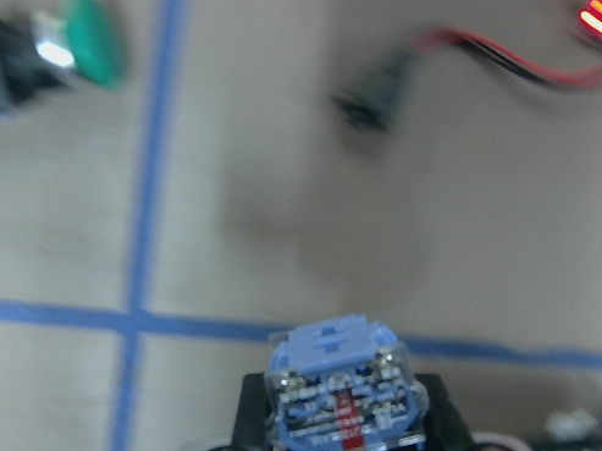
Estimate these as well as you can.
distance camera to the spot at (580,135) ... 27.9 centimeters
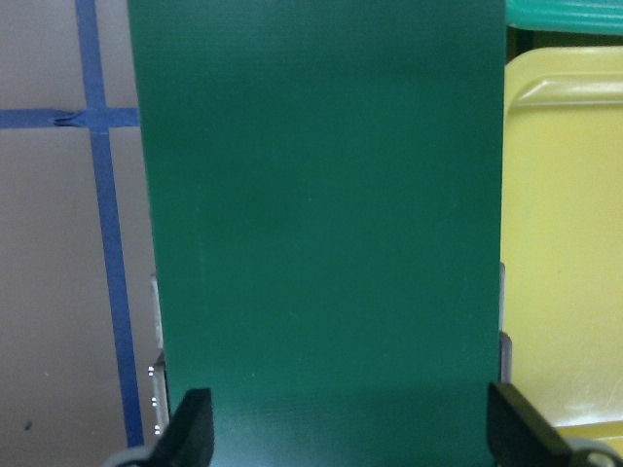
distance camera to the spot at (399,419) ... 21.0 centimeters
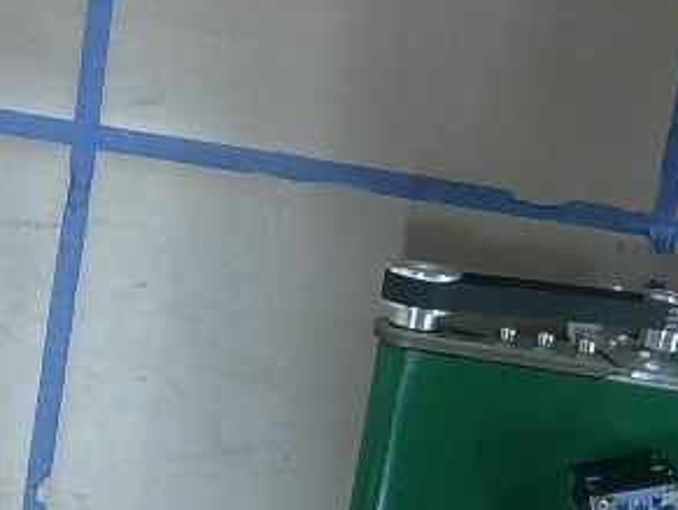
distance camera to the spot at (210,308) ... 44.9 centimeters
